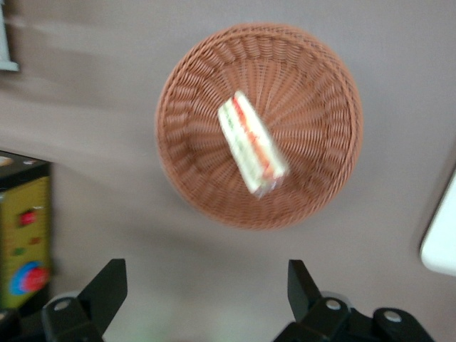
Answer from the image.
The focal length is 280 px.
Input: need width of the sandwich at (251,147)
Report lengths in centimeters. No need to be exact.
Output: 5
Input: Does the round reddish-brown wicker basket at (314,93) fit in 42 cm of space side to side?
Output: yes
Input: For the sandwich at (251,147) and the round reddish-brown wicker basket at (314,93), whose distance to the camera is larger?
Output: round reddish-brown wicker basket
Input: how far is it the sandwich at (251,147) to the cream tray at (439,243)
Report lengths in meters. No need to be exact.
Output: 0.37
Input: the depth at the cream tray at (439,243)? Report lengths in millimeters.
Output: 462
